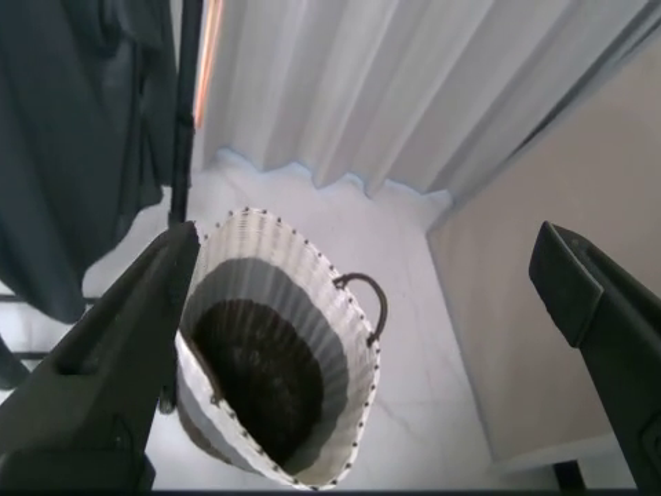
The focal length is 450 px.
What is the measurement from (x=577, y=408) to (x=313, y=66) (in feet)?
3.64

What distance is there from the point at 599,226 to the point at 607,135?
225 millimetres

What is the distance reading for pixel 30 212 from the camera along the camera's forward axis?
593mm

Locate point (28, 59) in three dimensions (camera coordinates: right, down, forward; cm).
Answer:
(-32.3, -20.1, 46.8)

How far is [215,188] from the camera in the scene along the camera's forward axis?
1444 mm

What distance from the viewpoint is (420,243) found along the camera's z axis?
163.2 centimetres

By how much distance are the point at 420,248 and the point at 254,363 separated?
0.76m

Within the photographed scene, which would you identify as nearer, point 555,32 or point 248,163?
point 555,32

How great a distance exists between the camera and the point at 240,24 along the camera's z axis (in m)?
1.08

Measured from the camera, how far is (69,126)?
56.8cm

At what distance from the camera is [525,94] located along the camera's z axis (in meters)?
1.36

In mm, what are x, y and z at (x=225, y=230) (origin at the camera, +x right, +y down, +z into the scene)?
(-210, -34, 886)

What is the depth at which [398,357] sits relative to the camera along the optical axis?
1.35m

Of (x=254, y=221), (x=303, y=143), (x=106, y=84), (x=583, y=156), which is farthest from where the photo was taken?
(x=303, y=143)

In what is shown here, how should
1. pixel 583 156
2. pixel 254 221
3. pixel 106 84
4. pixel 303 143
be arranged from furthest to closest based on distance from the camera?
pixel 303 143 → pixel 583 156 → pixel 254 221 → pixel 106 84

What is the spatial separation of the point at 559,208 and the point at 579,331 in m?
1.15

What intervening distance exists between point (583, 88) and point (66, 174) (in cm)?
134.8

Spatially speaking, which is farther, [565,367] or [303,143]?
[303,143]

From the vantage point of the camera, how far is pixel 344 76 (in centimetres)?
123.8

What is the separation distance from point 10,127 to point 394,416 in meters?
1.11

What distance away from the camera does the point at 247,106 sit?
133.4cm

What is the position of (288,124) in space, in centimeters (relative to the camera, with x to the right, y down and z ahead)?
(-13.1, -38.6, 138.9)

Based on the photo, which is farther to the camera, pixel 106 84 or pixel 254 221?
pixel 254 221
